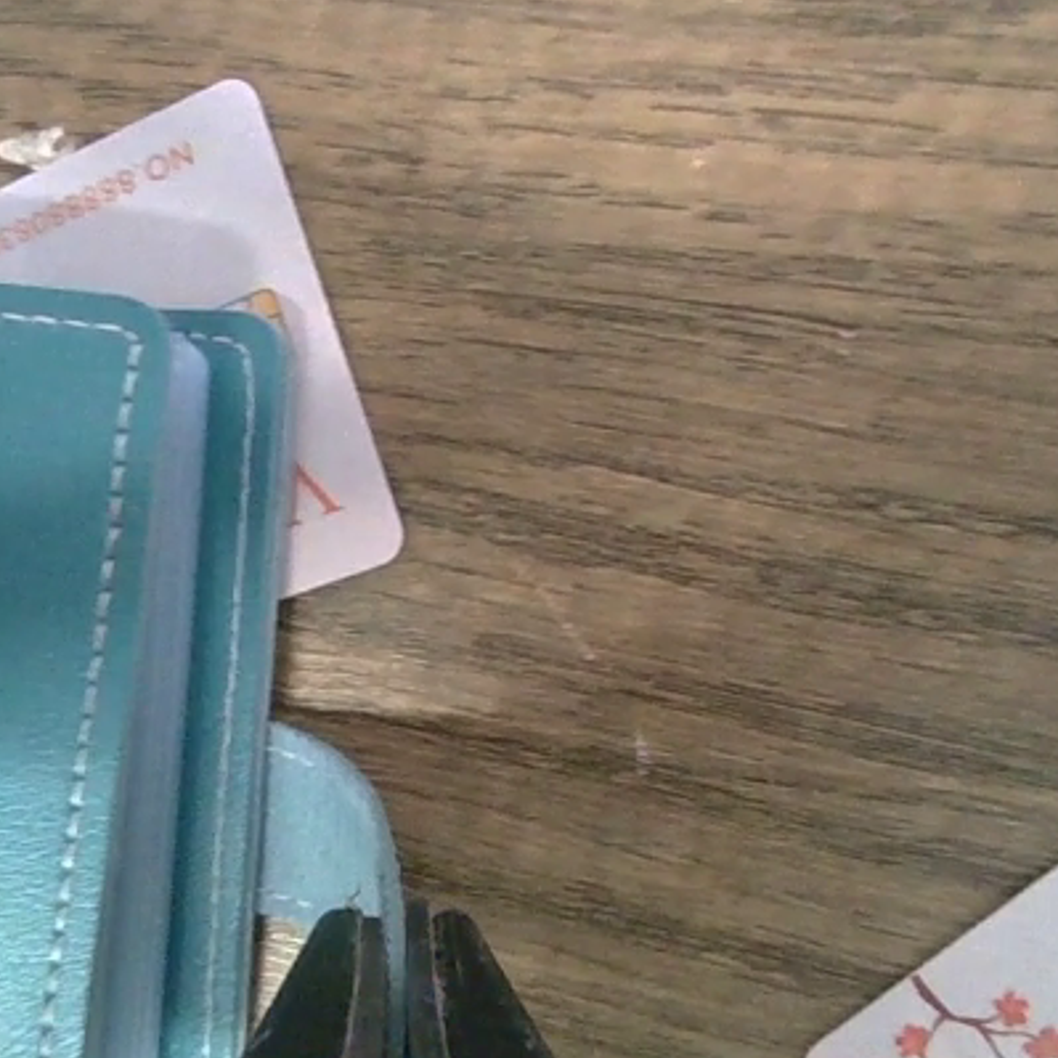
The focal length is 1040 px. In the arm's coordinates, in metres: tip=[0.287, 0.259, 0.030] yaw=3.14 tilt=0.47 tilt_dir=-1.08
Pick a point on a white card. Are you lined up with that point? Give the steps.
White card: pixel (173, 213)
Going straight down, the gripper lands at: (393, 972)
Offset right in the image ≈ -0.027 m
Offset up in the image ≈ 0.076 m
Image right, in the arm's axes = (cos(yaw), sin(yaw)) = (cos(3.14), sin(3.14)) = (-1.000, 0.002)
Image up, in the arm's axes = (-sin(yaw), cos(yaw)) = (-0.002, -1.000)
Move = offset right * image right + offset up * image up = -0.027 * (-1.000, 0.002) + 0.076 * (-0.002, -1.000) = (0.027, -0.076) m
New position = tip + move = (0.287, 0.259) + (0.027, -0.076) = (0.314, 0.183) m
Length of the move = sqrt(0.027^2 + (-0.076)^2) = 0.081 m
Lined up (within 0.02 m)? 0.081 >= 0.02, so no
